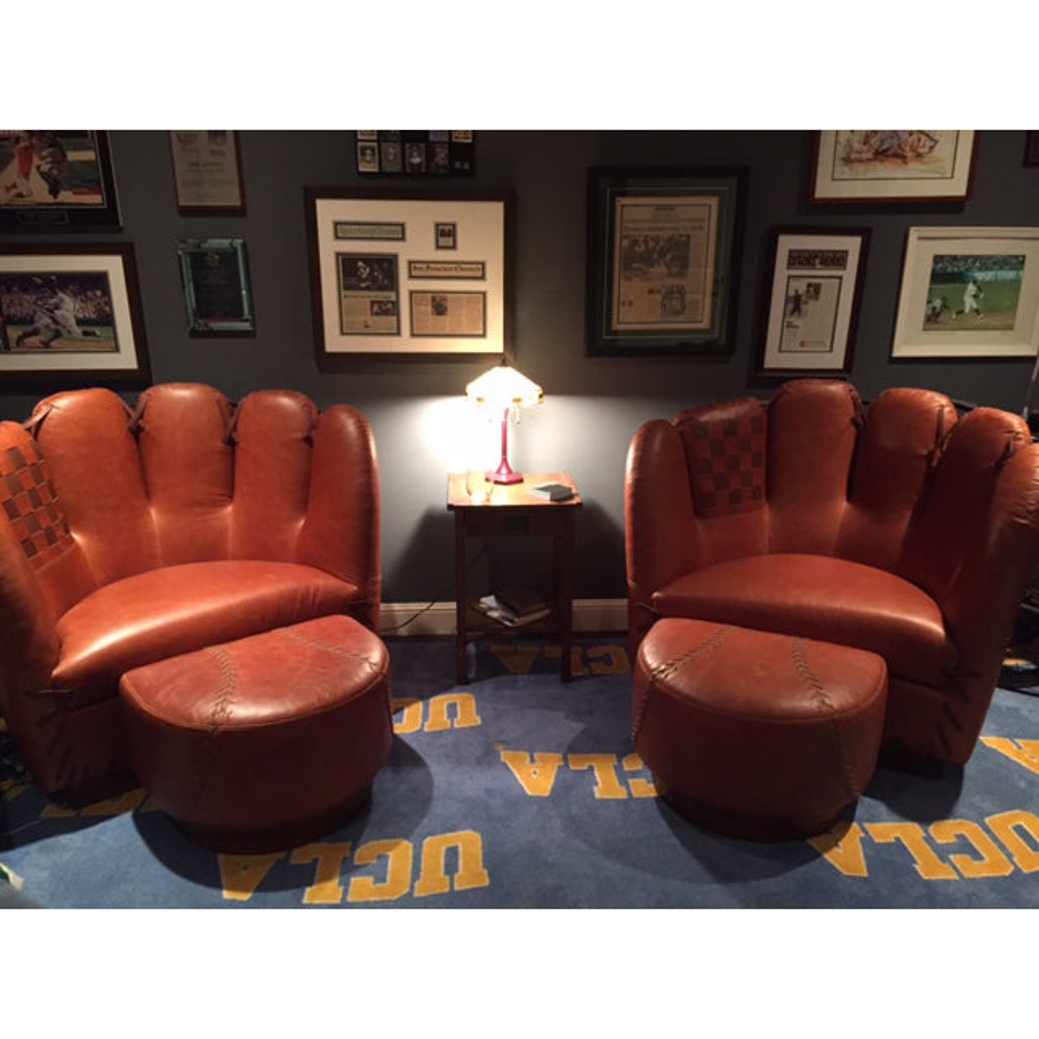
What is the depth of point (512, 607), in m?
2.969
